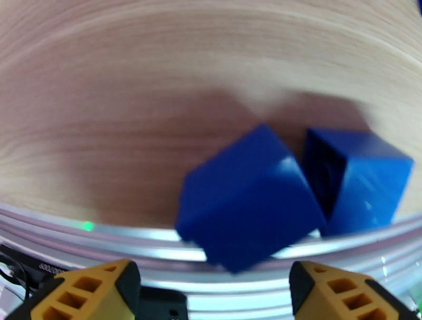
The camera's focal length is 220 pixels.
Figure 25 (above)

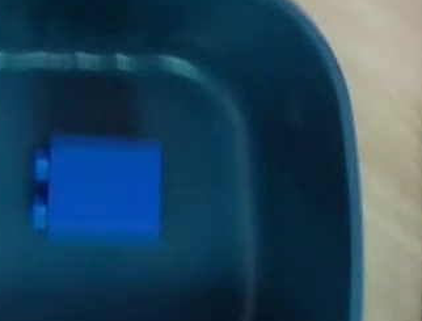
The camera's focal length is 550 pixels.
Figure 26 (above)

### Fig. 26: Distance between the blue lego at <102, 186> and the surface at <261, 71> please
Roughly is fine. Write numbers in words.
Seventy-seven millimetres.

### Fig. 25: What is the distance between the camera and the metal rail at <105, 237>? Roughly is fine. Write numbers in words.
One hundred twenty-three millimetres.

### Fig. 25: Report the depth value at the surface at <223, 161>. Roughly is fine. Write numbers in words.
Seventy-six millimetres.

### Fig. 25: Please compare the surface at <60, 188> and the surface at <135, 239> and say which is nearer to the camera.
The surface at <60, 188>.

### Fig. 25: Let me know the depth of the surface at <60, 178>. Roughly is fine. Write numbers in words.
Eighty-eight millimetres.

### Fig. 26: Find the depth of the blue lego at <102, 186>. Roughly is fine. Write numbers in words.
One hundred eighty-two millimetres.

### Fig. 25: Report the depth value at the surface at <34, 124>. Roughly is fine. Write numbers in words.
Seventy-six millimetres.

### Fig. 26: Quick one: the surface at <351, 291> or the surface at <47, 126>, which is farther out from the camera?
The surface at <47, 126>.

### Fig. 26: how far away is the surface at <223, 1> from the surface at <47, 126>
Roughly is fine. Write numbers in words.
Eighty-three millimetres.

